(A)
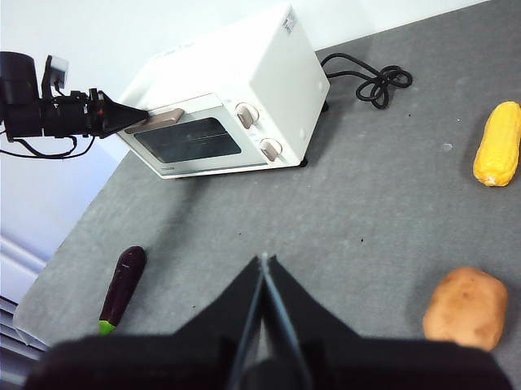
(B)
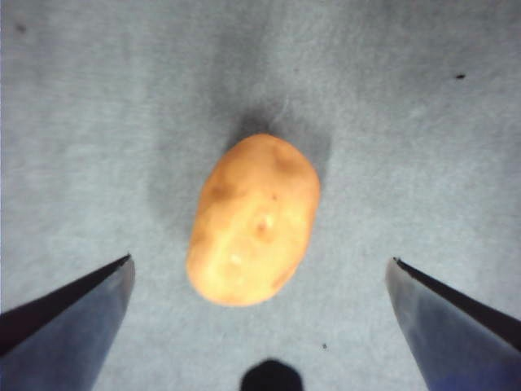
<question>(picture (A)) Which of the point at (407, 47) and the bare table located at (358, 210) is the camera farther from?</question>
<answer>The point at (407, 47) lies farther out.</answer>
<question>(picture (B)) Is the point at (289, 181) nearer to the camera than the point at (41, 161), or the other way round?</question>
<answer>Going with the point at (289, 181).</answer>
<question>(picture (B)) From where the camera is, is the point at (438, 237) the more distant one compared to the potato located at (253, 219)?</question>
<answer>Yes</answer>
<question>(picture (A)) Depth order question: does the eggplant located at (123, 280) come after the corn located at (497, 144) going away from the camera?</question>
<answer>Yes</answer>
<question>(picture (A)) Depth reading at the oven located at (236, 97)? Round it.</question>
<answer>Looks like 53 centimeters.</answer>
